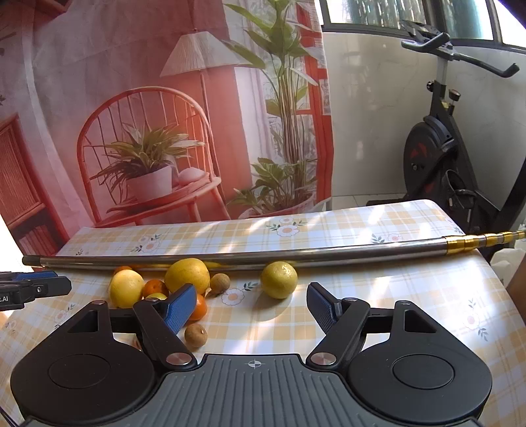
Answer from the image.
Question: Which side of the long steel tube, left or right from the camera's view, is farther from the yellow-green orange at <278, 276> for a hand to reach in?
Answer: right

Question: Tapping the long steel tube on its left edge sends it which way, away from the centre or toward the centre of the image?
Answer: away from the centre

